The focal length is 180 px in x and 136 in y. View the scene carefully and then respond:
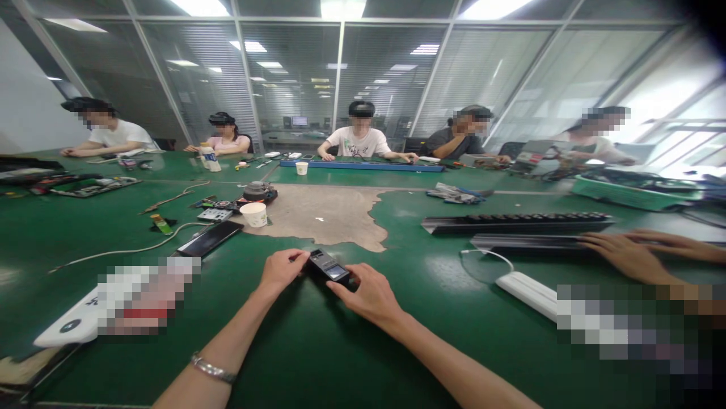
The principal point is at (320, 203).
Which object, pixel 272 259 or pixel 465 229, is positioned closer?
pixel 272 259

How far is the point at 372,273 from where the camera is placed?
1.037 feet

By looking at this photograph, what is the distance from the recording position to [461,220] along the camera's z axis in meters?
0.570

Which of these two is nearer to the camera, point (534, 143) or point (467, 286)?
point (467, 286)

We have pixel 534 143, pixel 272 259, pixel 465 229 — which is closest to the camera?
pixel 272 259

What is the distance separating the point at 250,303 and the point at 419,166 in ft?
4.443

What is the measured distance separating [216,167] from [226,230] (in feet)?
2.641

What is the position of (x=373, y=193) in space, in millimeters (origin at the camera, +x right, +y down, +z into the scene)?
(257, -63, 848)

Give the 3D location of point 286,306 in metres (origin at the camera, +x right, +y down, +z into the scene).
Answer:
(-0.064, 0.257, 0.333)

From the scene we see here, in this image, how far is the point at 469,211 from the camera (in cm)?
72.6

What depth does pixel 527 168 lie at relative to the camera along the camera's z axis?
130.6 cm

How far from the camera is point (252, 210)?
532 millimetres

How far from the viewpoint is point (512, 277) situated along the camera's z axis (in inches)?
15.14

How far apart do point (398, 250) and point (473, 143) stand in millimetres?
1995

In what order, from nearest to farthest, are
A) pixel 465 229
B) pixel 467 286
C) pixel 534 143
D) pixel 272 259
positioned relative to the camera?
pixel 272 259 < pixel 467 286 < pixel 465 229 < pixel 534 143

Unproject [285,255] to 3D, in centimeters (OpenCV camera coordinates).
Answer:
(-7.2, 13.7, 35.7)

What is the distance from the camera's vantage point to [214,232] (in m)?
0.525

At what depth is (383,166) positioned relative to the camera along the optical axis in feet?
3.976

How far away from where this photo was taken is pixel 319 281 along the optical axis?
0.395m

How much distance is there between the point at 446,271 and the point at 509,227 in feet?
1.099

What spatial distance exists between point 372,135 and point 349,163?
680mm

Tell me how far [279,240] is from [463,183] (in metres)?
1.383
